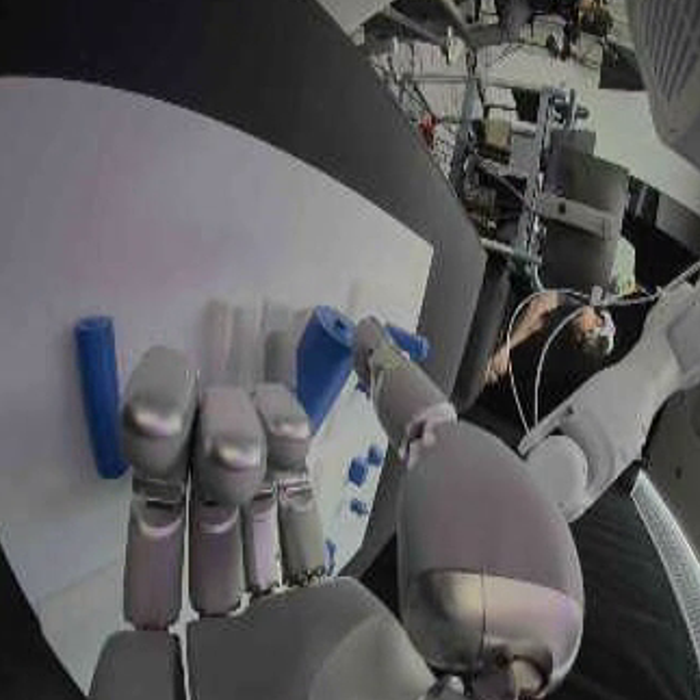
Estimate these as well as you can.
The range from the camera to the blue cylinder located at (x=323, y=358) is 15.2 cm.
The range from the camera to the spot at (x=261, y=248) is 14.1 cm.
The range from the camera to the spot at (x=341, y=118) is 16.5 cm.
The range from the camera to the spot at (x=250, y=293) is 14.3 cm.
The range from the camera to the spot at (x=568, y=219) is 96.8 cm.
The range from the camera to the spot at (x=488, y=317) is 140.6 cm.
